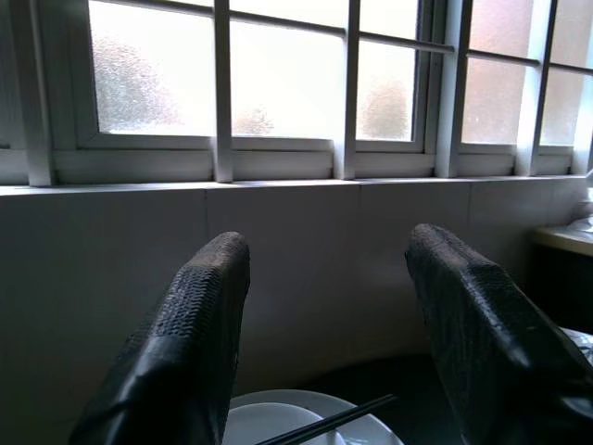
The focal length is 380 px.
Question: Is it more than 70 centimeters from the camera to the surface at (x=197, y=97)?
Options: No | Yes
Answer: No

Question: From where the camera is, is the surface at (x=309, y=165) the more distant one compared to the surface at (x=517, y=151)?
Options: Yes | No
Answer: No

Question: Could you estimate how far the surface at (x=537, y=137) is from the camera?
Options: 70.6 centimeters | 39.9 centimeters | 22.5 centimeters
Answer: 70.6 centimeters

